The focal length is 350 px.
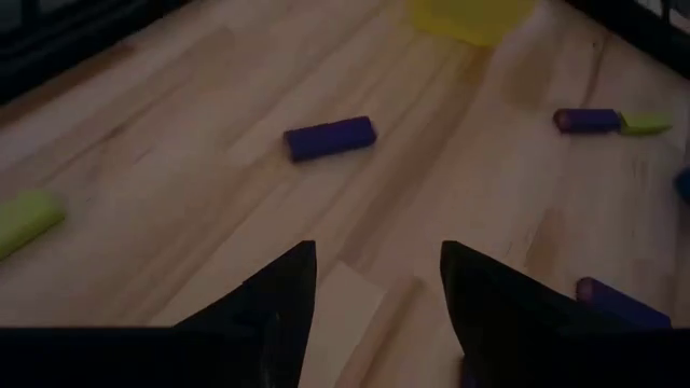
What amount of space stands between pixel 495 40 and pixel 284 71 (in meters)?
0.253

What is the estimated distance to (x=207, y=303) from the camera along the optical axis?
0.716ft

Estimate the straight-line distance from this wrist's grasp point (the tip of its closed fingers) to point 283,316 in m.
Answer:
0.046

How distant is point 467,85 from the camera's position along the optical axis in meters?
0.375

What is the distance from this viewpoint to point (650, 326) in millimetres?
279

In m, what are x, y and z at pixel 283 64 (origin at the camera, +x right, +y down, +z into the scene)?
(-0.059, -0.123, 0.322)

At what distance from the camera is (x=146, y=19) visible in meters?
0.298

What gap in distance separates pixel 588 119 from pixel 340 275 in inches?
13.04

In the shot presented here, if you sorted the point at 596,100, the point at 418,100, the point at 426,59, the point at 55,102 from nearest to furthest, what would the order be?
the point at 55,102, the point at 418,100, the point at 426,59, the point at 596,100

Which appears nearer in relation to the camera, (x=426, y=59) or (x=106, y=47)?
(x=106, y=47)

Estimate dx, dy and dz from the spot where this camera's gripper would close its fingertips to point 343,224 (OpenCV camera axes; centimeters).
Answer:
(-1.3, 0.2, 15.6)

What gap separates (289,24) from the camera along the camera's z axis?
347mm

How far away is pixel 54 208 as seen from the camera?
0.210 metres

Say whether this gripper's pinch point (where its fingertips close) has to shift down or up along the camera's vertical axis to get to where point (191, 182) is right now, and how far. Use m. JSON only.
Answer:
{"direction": "up", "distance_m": 0.030}

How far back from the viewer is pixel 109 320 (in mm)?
201

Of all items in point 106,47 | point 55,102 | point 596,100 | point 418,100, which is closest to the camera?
point 55,102

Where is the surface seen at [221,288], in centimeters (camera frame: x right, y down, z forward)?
(-8.1, 5.9, 22.4)

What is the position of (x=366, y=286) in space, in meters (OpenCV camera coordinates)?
(0.013, 0.063, 0.249)

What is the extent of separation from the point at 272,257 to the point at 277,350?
0.584 ft

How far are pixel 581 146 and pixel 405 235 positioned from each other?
0.819 ft

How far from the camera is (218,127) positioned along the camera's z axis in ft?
0.902

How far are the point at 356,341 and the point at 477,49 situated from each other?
355 mm

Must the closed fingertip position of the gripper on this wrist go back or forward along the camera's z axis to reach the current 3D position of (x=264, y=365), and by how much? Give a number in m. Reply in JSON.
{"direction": "back", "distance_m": 0.048}

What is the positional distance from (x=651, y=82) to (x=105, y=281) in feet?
2.166

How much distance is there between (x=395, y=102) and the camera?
33.6 cm

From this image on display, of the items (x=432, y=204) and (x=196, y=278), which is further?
(x=432, y=204)

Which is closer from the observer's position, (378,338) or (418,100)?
(378,338)
